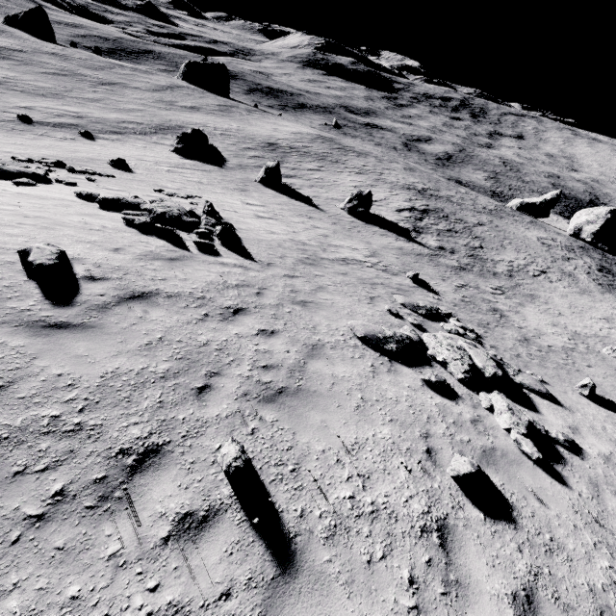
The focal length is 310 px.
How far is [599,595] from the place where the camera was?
4.18 m

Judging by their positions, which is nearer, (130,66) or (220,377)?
(220,377)

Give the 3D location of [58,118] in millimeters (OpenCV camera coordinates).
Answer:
(-27800, -21051, 34281)

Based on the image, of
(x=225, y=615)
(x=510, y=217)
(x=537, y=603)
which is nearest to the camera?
(x=225, y=615)

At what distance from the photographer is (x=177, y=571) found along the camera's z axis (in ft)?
10.3

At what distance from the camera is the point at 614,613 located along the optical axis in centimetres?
402

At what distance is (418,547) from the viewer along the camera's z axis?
397cm

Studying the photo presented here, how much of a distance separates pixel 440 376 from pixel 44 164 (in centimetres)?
2412

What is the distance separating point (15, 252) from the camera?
6.95 meters

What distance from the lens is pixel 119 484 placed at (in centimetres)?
363

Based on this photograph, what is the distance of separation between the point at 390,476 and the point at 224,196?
2084 cm

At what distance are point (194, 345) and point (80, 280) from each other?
3.17 m

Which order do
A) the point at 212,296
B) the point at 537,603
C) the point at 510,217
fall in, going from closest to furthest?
the point at 537,603
the point at 212,296
the point at 510,217

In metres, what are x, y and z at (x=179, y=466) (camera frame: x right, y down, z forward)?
(-1.68, 2.07, 4.02)

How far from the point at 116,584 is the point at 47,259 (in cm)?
620

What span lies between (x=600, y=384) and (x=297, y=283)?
40.8ft

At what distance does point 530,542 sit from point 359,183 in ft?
124

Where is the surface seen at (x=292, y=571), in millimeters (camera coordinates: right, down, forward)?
(-176, 2918, 3414)

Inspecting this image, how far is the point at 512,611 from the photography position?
365cm

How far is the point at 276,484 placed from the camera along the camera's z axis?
420cm

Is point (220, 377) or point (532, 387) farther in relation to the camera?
point (532, 387)

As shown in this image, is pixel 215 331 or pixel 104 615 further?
pixel 215 331

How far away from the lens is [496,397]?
7527 mm
